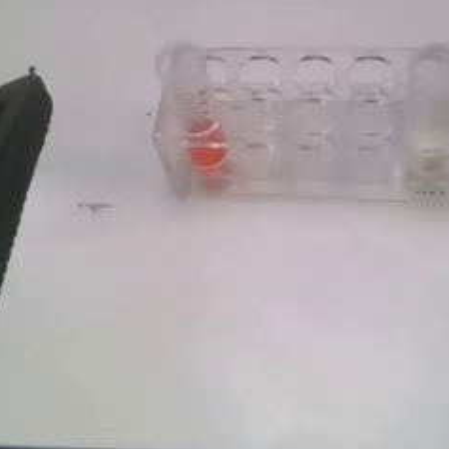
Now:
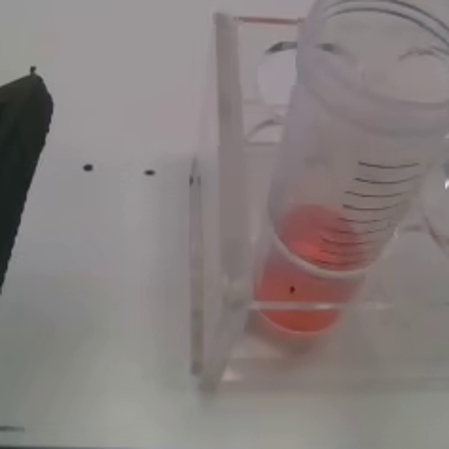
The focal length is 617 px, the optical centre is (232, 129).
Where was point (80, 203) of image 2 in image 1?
[141, 127]
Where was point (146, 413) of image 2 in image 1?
[154, 202]
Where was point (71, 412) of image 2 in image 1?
[127, 199]
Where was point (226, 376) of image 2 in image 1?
[186, 191]
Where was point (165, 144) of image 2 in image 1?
hidden
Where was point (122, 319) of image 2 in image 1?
[150, 170]
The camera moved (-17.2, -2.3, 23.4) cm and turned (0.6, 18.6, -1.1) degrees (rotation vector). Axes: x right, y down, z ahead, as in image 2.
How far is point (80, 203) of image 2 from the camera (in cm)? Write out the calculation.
Same point in image 1: (141, 127)
Lens distortion: small
Without the rotation = (141, 127) rotated by (-0.6, -18.6, 1.1) degrees = (-82, 130)
Shift in x = -82 - 80 = -162 px
Pixels from centre = -82 - 232 = -314 px
Depth = (focal length * move right - pixels from centre * move ahead) / shift = (617 * (-17.2) - (-314) * 23.4) / (-162) = (-10612.4 - (-7347.6)) / (-162) = -3264.8 / (-162) = 20.2 cm
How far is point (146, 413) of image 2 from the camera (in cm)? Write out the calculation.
Same point in image 1: (154, 202)
Lens distortion: small
Without the rotation = (154, 202) rotated by (-0.6, -18.6, 1.1) degrees = (-68, 213)
Shift in x = -68 - 146 = -214 px
Pixels from centre = -68 - 232 = -300 px
Depth = (focal length * move right - pixels from centre * move ahead) / shift = (617 * (-17.2) - (-300) * 23.4) / (-214) = (-10612.4 - (-7020)) / (-214) = -3592.4 / (-214) = 16.8 cm
